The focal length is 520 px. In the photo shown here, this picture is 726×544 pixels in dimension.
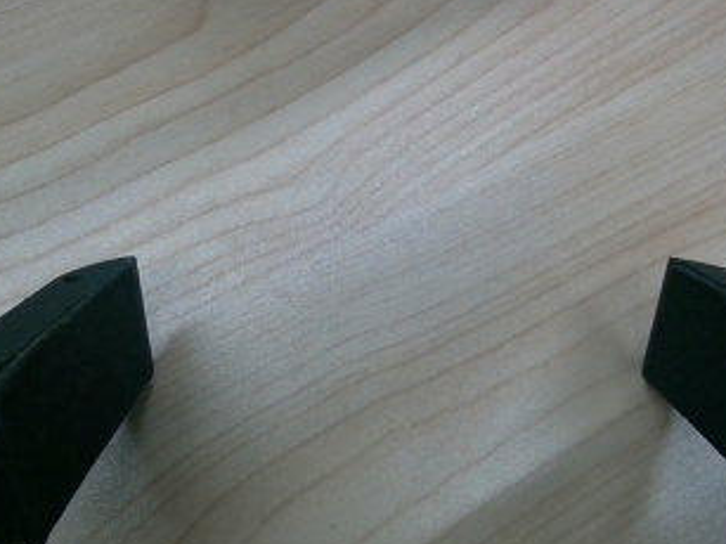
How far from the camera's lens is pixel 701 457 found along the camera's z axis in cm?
8.6

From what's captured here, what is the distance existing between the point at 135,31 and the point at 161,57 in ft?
0.041

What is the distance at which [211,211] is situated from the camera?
10.1cm

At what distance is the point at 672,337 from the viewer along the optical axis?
0.265ft

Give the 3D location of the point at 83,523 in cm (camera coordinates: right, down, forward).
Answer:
(-4.3, 3.9, 7.7)

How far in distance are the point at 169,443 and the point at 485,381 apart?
0.178ft

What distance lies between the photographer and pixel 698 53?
12.9 centimetres

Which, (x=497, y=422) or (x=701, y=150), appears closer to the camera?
(x=497, y=422)

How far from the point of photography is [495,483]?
83 millimetres

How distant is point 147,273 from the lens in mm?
95

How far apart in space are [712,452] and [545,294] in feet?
0.122

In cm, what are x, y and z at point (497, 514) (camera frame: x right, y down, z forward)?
(2.1, 3.8, 8.1)

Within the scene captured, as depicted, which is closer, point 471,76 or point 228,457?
point 228,457

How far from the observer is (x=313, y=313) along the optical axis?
0.305ft

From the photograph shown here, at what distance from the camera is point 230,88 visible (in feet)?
0.378

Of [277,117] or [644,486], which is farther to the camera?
[277,117]

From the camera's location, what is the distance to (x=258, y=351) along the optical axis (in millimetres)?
90

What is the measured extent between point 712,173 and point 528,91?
4.4cm

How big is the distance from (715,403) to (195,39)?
0.420 feet

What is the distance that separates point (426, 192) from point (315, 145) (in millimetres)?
26

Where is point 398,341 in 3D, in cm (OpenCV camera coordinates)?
(0.6, 1.2, 9.2)
